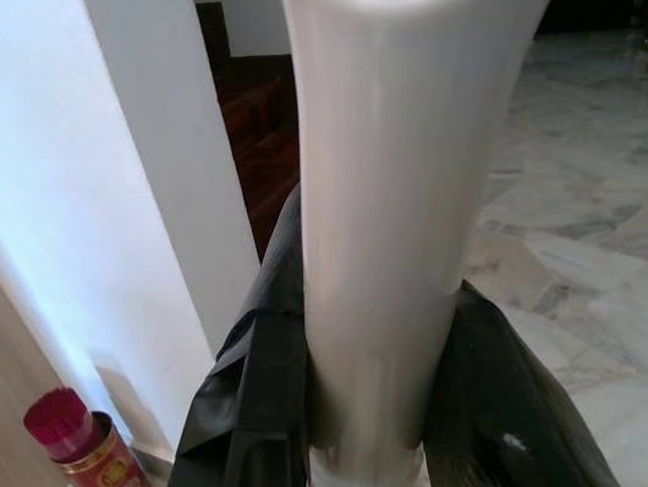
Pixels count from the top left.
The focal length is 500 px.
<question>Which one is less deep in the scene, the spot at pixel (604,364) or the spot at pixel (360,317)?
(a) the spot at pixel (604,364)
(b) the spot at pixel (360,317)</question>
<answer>(b)</answer>
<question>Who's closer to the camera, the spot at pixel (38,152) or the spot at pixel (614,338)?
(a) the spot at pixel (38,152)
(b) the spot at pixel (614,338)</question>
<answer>(a)</answer>
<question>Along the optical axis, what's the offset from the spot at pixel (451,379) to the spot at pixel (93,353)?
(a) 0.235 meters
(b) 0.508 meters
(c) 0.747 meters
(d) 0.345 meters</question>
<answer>(c)</answer>
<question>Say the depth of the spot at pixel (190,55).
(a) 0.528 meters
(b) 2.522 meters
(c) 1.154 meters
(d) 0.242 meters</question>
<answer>(a)</answer>
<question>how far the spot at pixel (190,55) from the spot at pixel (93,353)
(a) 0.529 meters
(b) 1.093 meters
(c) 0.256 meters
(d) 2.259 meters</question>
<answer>(a)</answer>
